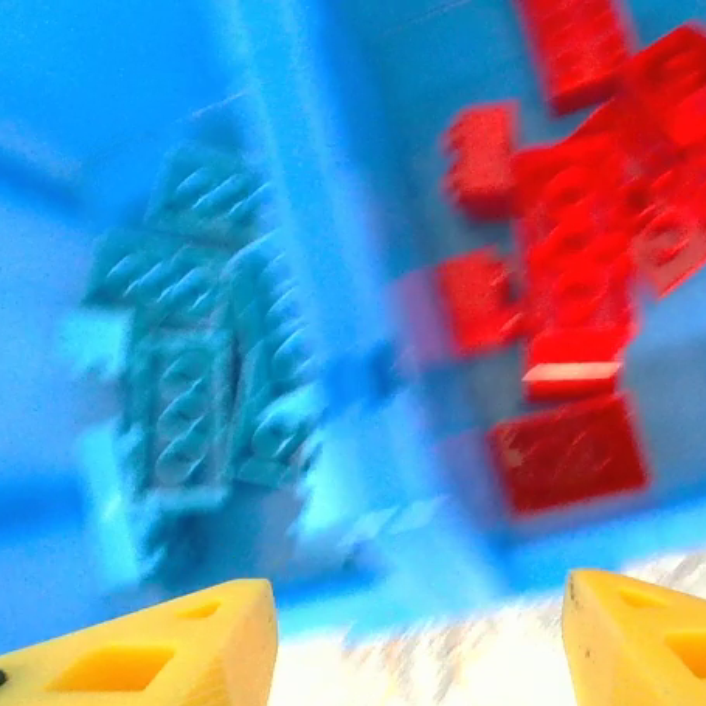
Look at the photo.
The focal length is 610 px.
Say the depth of the red lego seen at (x=567, y=456). Reply in plain English. Looking through the camera, the red lego seen at (x=567, y=456) is about 20.1 cm away.
I need the length of the red lego seen at (x=567, y=456). Reply in plain English. The true length of the red lego seen at (x=567, y=456), not its pixel size, is 4.5 cm.
What's the minimum gripper opening that fits around the red lego seen at (x=567, y=456)? Reply in plain English. The red lego seen at (x=567, y=456) is approximately 3.1 cm in width.
